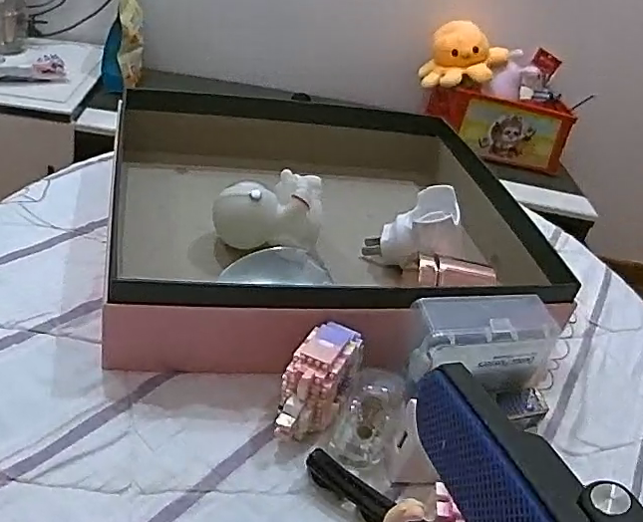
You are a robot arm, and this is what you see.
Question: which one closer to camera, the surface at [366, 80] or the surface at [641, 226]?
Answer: The surface at [366, 80].

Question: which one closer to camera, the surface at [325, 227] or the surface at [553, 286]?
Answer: The surface at [553, 286].

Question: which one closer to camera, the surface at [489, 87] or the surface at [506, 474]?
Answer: The surface at [506, 474].

